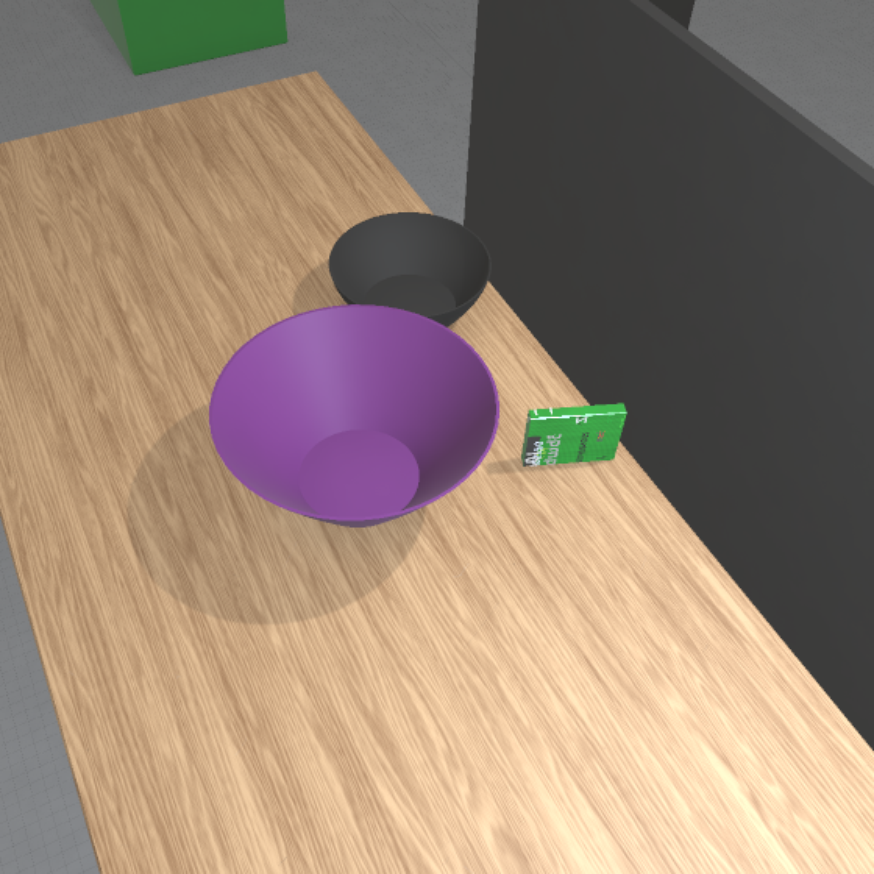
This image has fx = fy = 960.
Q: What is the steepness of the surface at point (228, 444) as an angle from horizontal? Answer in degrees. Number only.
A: 59
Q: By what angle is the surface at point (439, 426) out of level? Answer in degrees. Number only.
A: 57
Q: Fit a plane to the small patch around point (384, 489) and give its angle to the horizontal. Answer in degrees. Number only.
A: 0
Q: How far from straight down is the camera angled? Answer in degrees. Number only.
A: 40
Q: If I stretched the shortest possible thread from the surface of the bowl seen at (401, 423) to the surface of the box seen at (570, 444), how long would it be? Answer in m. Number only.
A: 0.048
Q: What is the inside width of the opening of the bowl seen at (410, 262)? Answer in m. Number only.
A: 0.165
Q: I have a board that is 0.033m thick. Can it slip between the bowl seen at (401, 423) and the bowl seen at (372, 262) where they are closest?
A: yes
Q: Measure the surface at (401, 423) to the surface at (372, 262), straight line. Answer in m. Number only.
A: 0.236
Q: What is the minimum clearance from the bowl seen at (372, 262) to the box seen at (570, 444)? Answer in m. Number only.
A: 0.151
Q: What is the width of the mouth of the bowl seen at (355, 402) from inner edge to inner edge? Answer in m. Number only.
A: 0.238
